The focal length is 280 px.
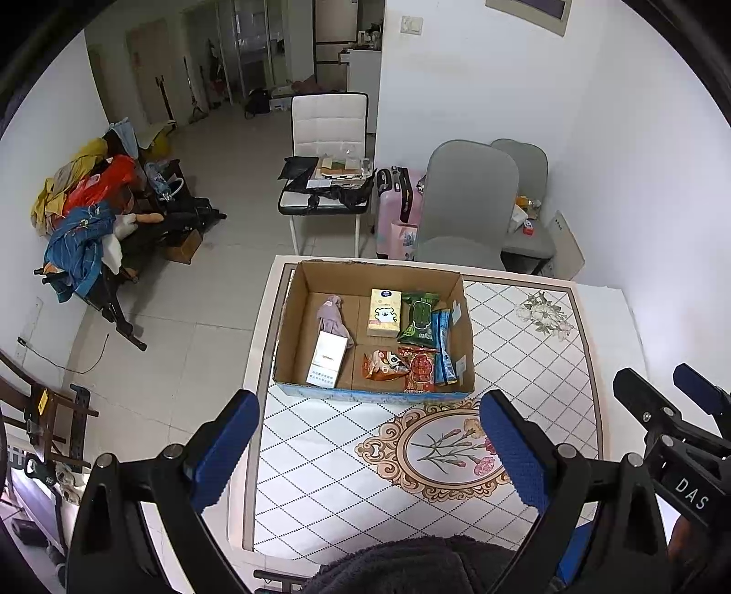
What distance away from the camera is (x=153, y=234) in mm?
1243

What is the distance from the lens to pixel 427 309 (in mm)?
565

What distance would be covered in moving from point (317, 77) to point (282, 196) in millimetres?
2980

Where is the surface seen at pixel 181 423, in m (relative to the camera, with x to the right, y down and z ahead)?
(-0.931, 0.561, 1.085)

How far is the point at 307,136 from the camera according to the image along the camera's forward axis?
126.4 centimetres

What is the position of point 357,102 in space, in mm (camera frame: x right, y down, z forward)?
(-54, -1042, 1123)

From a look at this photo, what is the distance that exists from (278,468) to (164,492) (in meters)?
0.485

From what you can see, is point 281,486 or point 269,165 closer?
point 281,486

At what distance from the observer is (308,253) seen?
5.302ft

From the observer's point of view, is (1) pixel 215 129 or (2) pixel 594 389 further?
(1) pixel 215 129

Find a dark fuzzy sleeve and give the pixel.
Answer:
[401,567]

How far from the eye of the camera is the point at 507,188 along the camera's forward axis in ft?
3.019

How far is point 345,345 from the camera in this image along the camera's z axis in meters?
0.518

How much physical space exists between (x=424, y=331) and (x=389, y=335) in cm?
7.4

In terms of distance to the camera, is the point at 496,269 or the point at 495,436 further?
the point at 496,269

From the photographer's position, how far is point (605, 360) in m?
0.572

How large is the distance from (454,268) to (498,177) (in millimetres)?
523

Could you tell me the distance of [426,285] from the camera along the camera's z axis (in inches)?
23.05
